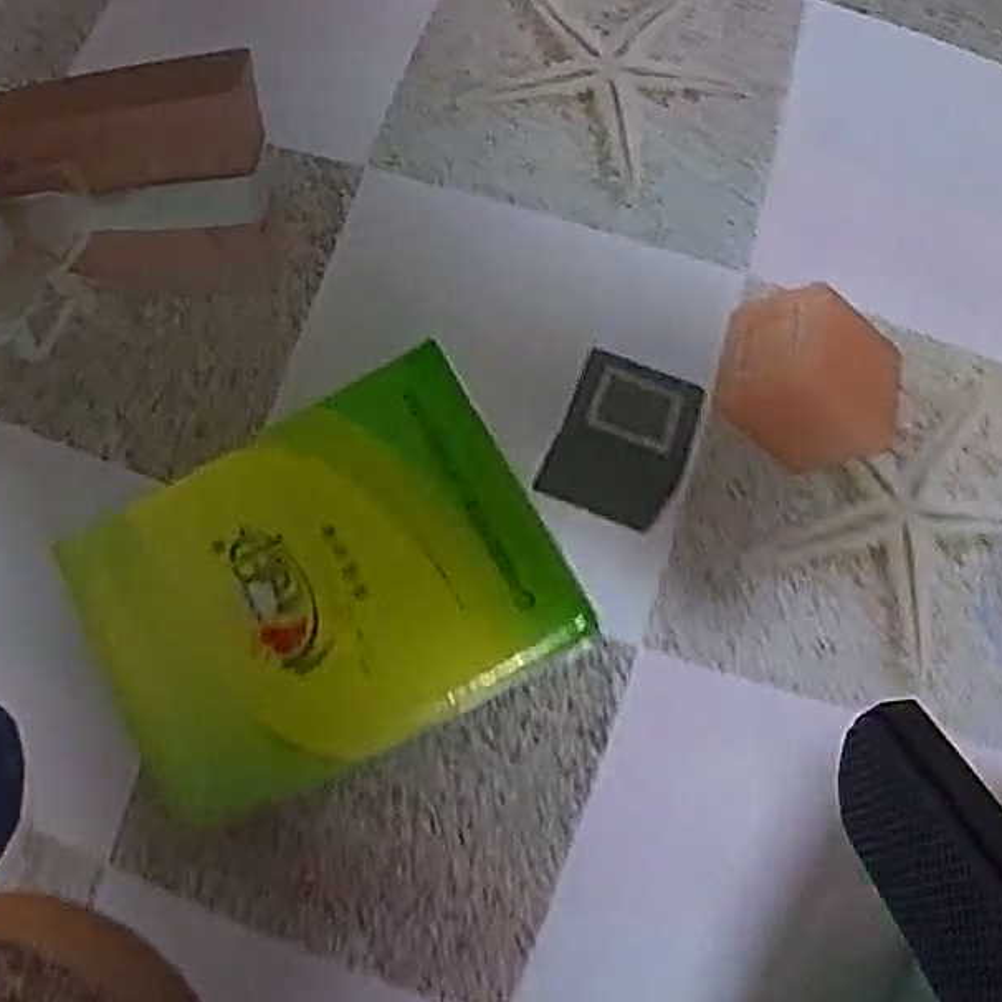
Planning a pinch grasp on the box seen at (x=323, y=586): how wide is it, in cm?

Close to 6.2cm.

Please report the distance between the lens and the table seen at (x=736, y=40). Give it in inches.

I'd say 6.8in.

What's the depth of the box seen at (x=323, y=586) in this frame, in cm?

I'd say 13.1cm.

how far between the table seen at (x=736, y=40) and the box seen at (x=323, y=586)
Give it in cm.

I get 12.2cm.

